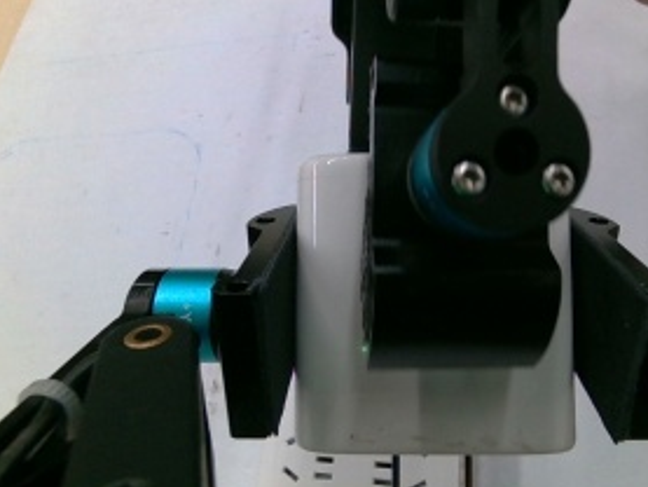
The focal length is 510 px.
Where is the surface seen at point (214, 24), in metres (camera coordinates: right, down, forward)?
(-0.079, -0.159, 0.378)

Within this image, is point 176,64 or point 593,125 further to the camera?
point 176,64

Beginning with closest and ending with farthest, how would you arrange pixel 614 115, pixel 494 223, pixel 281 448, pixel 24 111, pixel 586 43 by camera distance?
1. pixel 494 223
2. pixel 281 448
3. pixel 614 115
4. pixel 586 43
5. pixel 24 111

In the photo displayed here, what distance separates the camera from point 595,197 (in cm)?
24.6

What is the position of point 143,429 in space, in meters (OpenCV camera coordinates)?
(-0.019, 0.020, 0.056)

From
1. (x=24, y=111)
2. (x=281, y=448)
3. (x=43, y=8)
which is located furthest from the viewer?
(x=43, y=8)

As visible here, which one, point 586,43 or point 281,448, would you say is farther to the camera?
point 586,43

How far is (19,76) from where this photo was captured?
42.1 cm

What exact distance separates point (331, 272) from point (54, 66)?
16.17 inches

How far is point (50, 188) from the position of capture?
364mm

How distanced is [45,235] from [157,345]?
1.049 feet

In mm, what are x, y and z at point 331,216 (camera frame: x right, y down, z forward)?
(1, -5, 86)

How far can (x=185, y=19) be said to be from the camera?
388 millimetres

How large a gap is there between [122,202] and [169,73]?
0.332 ft

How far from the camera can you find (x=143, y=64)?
38.3 centimetres

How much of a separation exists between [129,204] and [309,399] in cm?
28.0

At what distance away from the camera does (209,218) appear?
0.314 m

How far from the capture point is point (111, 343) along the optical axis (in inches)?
2.79

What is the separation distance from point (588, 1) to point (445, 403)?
303 mm

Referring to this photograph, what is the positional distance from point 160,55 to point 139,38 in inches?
1.18

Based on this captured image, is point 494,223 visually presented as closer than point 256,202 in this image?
Yes

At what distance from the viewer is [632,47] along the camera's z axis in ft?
0.886

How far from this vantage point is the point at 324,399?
88 mm
